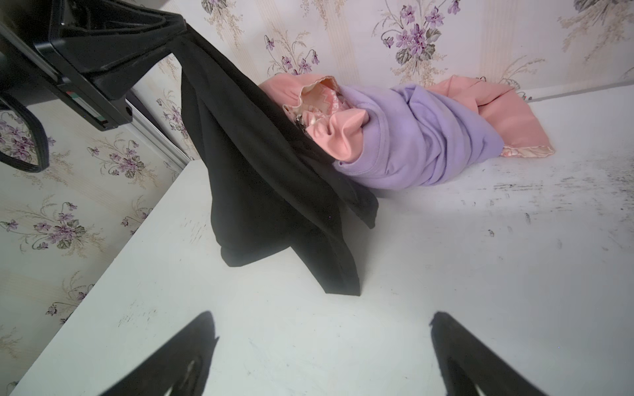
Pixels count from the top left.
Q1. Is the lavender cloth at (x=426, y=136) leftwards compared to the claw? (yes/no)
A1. No

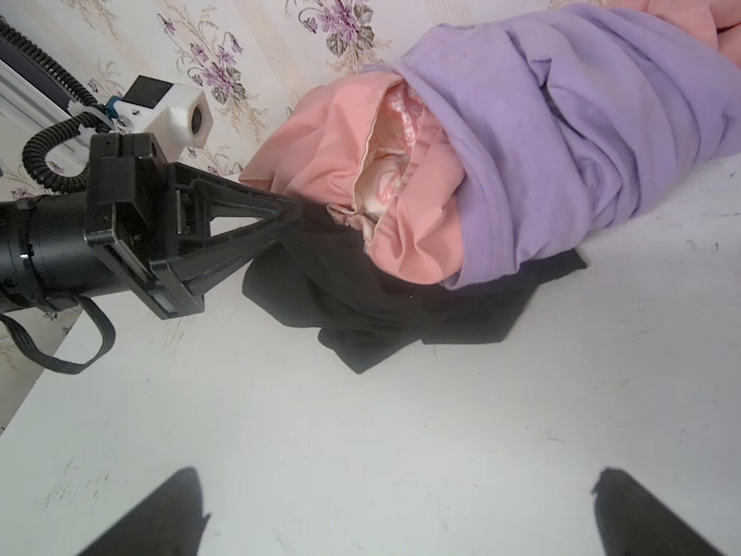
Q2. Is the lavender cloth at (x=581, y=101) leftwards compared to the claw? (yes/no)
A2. No

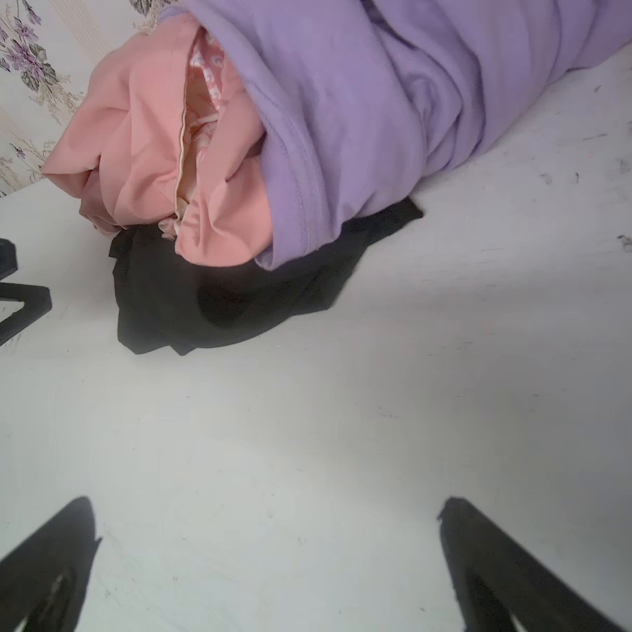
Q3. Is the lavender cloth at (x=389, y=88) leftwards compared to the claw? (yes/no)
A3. No

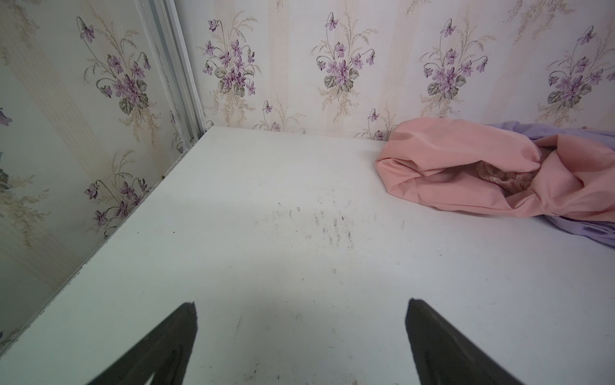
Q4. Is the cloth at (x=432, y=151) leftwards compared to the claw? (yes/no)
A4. No

